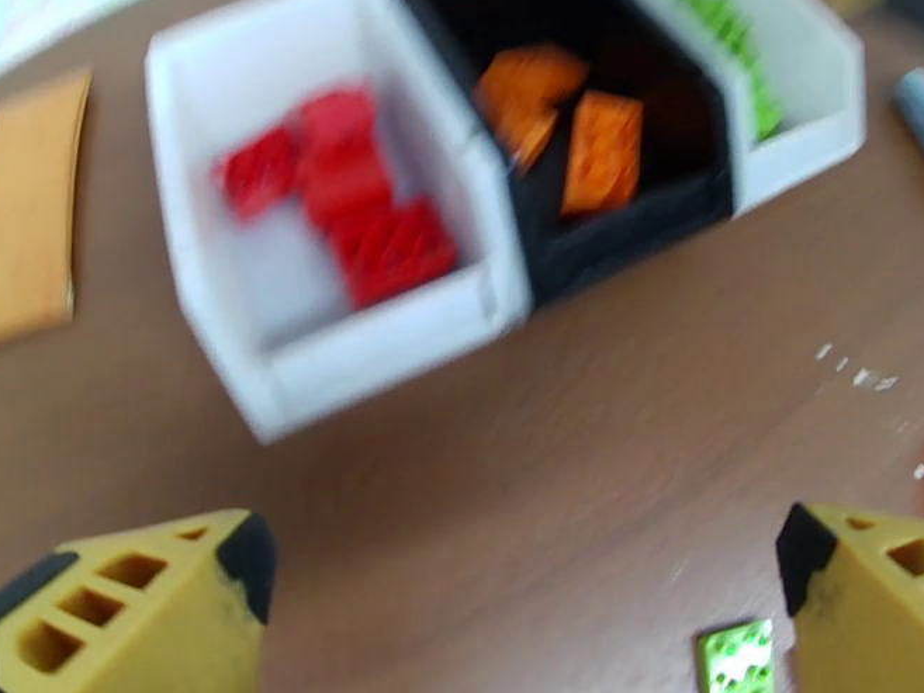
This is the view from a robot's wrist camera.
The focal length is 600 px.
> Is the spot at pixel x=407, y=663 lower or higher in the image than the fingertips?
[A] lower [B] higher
A
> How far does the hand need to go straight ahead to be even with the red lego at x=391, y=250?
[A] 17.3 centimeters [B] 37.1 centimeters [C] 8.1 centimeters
A
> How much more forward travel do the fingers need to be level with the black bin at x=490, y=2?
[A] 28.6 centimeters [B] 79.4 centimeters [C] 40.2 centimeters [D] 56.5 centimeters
A
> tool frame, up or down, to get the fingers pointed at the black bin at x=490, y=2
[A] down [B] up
B
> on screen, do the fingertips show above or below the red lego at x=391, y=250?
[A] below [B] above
A
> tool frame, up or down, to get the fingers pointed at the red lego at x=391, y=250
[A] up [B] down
B
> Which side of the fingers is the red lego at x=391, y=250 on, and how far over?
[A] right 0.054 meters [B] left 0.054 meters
B
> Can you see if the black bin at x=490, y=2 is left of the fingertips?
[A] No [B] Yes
B
